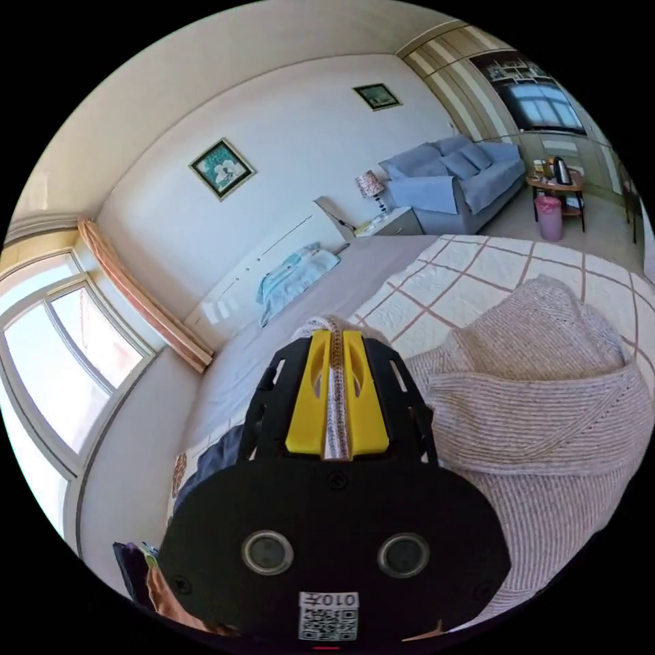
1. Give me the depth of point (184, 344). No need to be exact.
Around 163 cm.
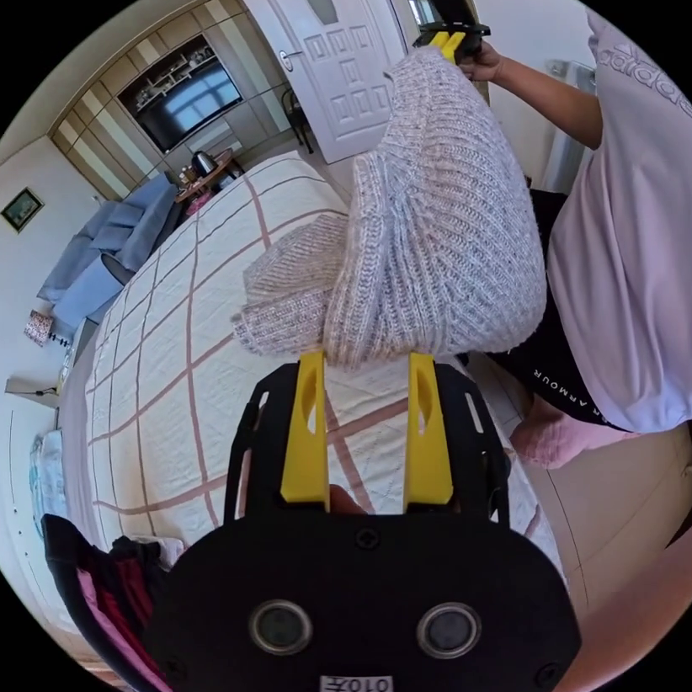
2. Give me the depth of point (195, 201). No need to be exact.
Around 164 cm.
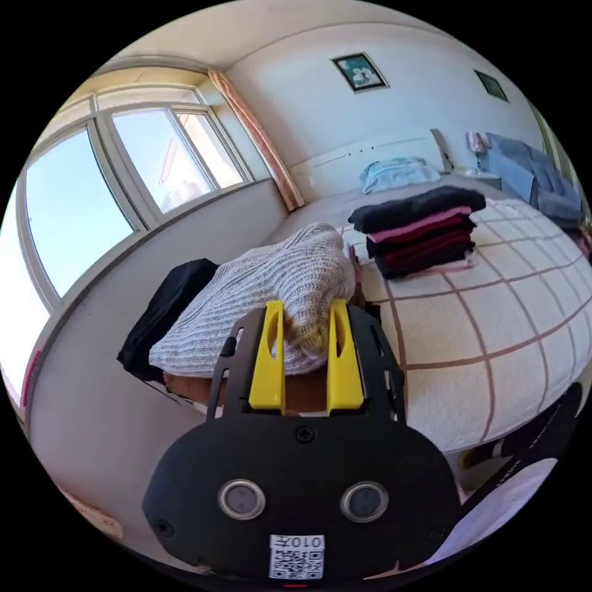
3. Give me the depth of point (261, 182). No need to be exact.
Around 168 cm.
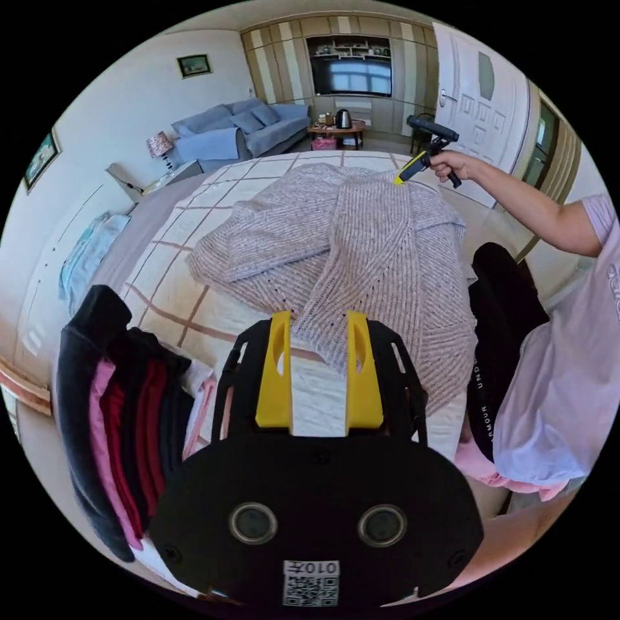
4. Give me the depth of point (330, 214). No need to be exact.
Around 36 cm.
